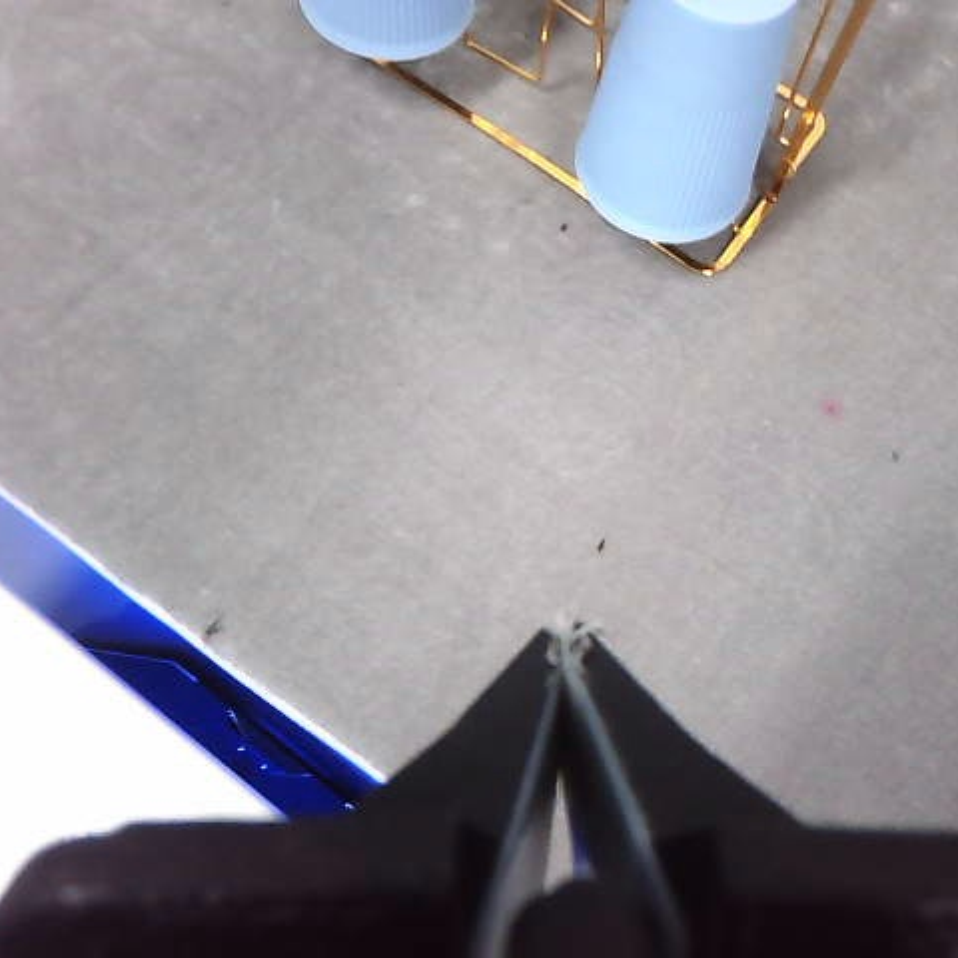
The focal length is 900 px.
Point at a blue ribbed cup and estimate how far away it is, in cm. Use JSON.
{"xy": [679, 118], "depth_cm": 34.4}
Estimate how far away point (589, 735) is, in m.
0.099
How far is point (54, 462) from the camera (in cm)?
37.6
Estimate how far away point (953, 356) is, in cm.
44.7
